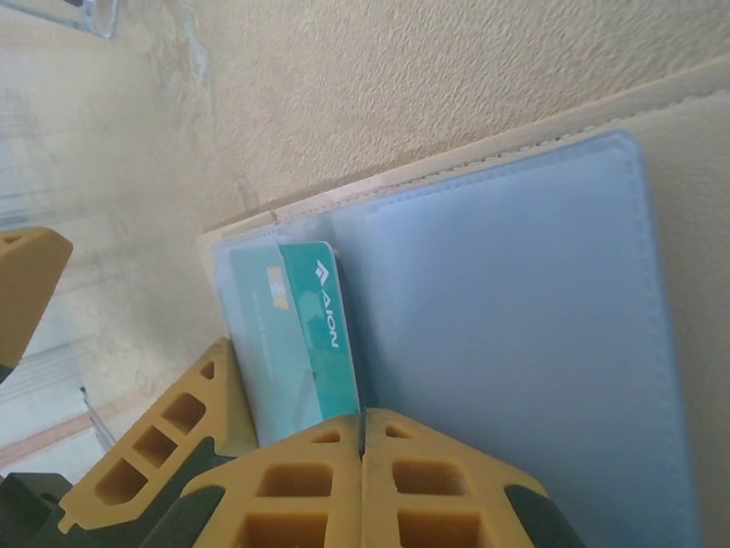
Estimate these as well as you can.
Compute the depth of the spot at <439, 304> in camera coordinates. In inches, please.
3.4 in or so.
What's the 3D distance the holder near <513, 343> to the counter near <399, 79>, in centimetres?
5.1 cm or so.
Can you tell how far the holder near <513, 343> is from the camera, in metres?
0.076 m from the camera.
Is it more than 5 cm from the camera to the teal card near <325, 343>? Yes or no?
Yes
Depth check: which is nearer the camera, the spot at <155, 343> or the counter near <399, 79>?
The counter near <399, 79> is closer to the camera.
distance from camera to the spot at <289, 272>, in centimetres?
Its depth is about 11.2 cm.
